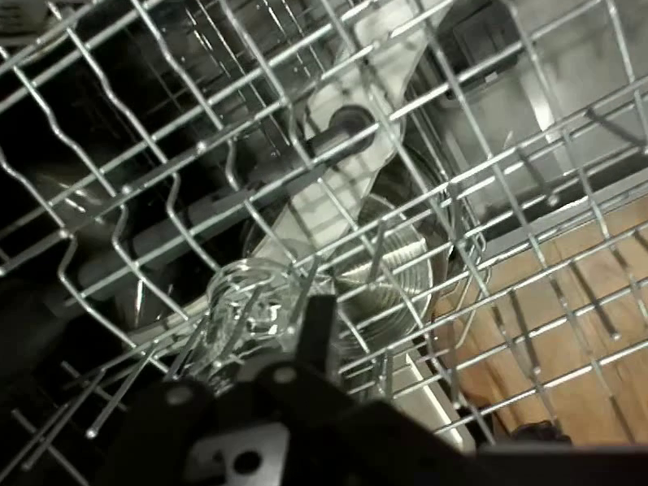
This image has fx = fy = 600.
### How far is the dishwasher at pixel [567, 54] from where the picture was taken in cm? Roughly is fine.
68

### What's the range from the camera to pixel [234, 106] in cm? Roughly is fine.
73

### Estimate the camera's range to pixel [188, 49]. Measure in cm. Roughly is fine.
71

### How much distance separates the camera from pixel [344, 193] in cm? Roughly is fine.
38

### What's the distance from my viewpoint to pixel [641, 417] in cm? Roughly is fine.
106

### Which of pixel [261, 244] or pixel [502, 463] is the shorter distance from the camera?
pixel [502, 463]

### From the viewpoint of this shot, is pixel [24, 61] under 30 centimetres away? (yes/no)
No.

